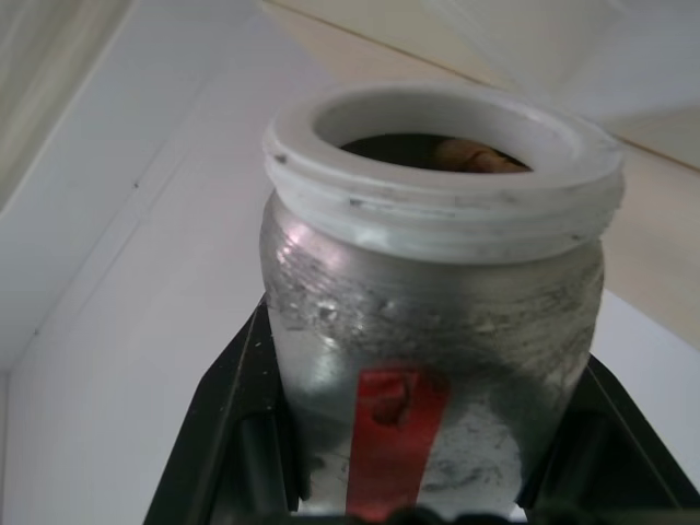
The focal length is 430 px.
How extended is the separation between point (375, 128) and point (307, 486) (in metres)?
0.056

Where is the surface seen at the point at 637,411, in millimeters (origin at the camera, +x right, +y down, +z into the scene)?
(42, 22, 63)

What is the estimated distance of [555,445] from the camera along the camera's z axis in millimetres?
64

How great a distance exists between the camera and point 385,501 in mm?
62

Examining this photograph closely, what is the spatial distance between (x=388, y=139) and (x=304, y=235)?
2.3cm

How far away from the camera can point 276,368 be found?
0.066m

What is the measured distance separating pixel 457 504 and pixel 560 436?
18mm

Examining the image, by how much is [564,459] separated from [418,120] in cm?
5.5

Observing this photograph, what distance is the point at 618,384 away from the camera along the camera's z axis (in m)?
0.067

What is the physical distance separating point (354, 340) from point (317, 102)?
0.034 meters

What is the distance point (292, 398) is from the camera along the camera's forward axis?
0.200 ft

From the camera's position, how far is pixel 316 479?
0.065 metres

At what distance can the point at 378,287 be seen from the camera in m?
0.052

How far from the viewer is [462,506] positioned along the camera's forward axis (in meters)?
0.063

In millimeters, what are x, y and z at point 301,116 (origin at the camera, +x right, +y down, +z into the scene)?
(-7, -20, 59)

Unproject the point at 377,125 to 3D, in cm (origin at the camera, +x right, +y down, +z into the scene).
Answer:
(0.4, -2.1, 6.6)

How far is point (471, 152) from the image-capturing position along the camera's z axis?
2.57 inches

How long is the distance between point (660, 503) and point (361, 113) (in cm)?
6.7
